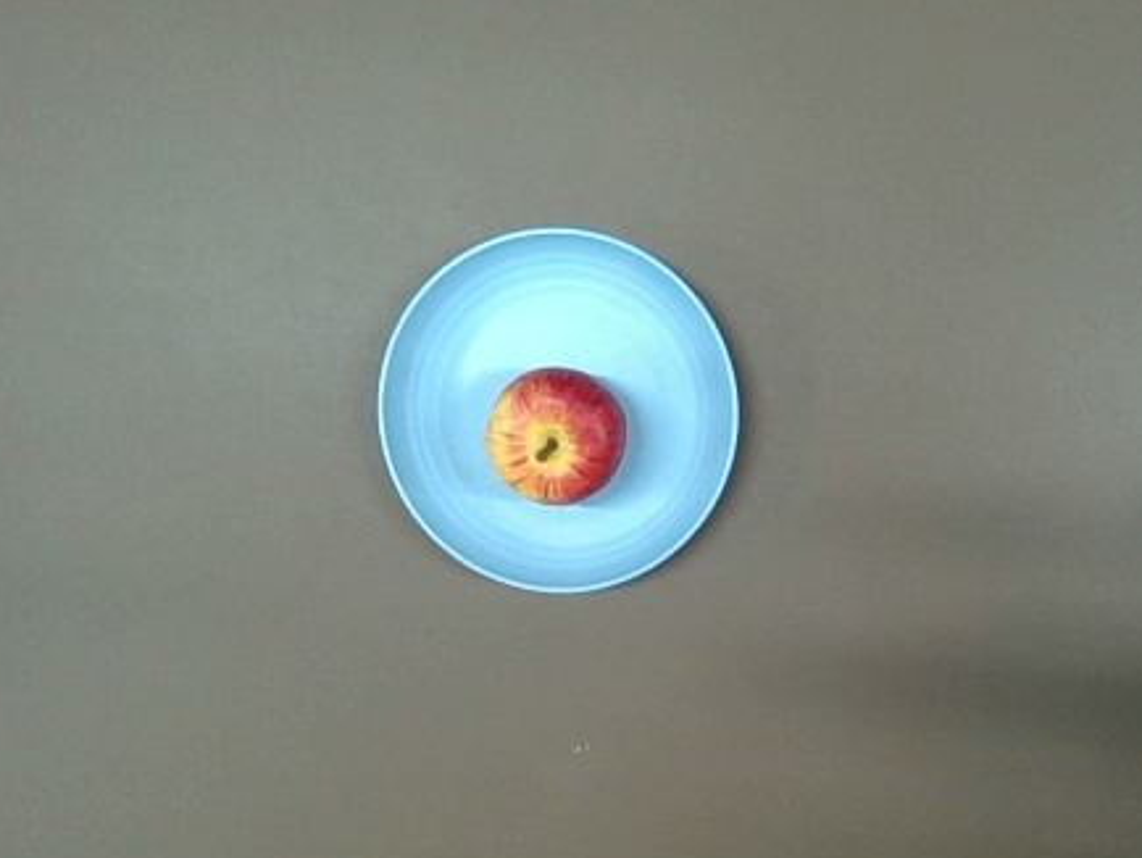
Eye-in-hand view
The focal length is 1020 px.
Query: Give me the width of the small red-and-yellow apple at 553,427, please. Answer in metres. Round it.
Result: 0.07 m
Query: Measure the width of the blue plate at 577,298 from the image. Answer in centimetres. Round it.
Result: 20 cm
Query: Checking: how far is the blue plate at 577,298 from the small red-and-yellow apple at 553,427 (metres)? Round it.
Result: 0.09 m
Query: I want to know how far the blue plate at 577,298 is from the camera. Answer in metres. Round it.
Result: 0.57 m
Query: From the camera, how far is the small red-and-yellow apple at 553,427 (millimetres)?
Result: 521 mm
